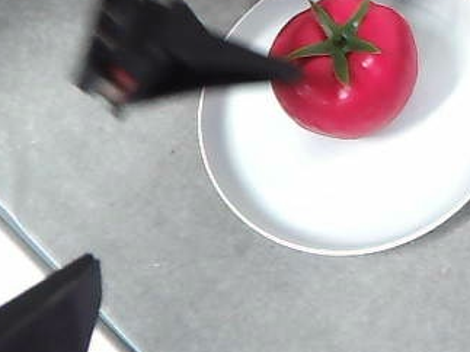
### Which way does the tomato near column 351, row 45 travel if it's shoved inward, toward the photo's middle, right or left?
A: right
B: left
B: left

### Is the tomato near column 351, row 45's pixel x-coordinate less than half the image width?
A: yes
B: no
B: no

